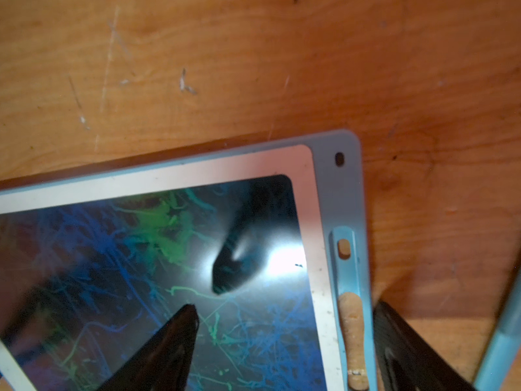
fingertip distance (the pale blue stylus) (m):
0.087
